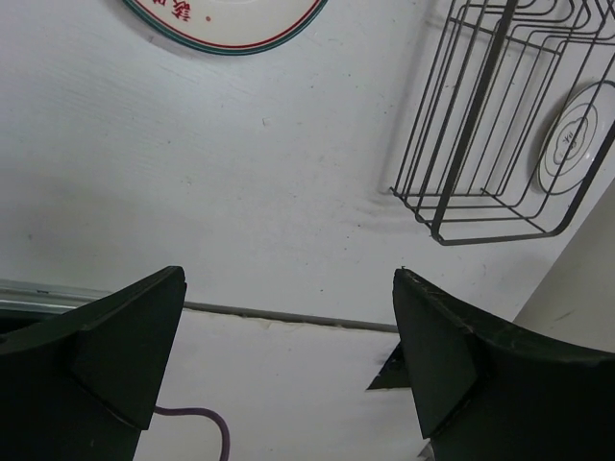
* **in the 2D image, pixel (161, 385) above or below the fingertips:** below
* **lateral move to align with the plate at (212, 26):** left by 6.6 cm
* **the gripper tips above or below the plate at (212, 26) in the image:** below
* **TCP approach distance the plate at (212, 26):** 23.3 cm
